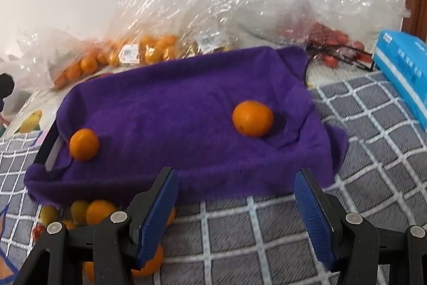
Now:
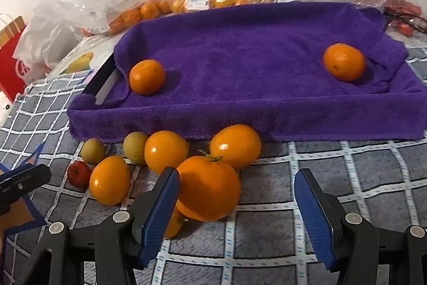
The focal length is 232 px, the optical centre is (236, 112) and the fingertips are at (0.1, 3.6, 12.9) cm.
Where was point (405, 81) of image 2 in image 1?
[310, 133]
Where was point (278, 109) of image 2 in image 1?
[183, 179]
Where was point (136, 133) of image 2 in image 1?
[79, 201]
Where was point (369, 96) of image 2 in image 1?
[265, 160]
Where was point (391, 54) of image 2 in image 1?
[298, 105]
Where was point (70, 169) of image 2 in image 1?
[34, 231]
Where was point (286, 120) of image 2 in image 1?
[191, 186]
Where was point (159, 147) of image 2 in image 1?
[96, 213]
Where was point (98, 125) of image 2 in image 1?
[50, 193]
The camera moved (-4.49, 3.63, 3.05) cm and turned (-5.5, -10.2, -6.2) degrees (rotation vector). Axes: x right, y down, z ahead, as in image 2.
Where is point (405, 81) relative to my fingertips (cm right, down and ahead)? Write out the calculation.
Same point in image 1: (310, 133)
Lens distortion: too large to triangulate
Depth by eye ≈ 16.2 cm
Right of the camera ≈ 14.8 cm
Down from the camera ≈ -2.7 cm
Offset = (right, down, depth) − fingertips = (14.8, -2.7, 16.2) − (0.1, 3.6, 12.9) = (14.7, -6.3, 3.3) cm
Would closing now pinch that exact spot? no
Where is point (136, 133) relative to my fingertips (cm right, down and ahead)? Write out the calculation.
Same point in image 1: (79, 201)
Lens distortion: too large to triangulate
Depth by eye ≈ 17.7 cm
Right of the camera ≈ -8.2 cm
Down from the camera ≈ 1.7 cm
Offset = (right, down, depth) − fingertips = (-8.2, 1.7, 17.7) − (0.1, 3.6, 12.9) = (-8.3, -1.9, 4.8) cm
Would closing now pinch that exact spot? no
